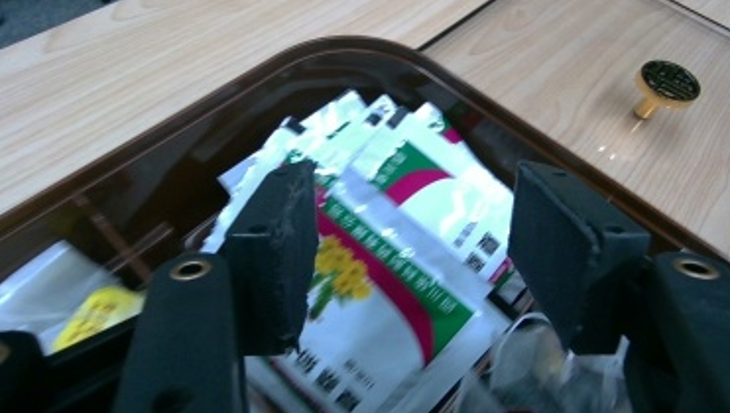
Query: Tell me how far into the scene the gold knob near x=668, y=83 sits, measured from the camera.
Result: It's 22.3 cm away.
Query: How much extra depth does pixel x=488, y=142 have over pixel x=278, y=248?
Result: The gap is 9.3 cm.
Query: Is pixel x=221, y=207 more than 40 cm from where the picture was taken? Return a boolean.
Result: false
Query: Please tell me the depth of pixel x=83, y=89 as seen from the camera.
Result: About 23.7 cm from the camera.
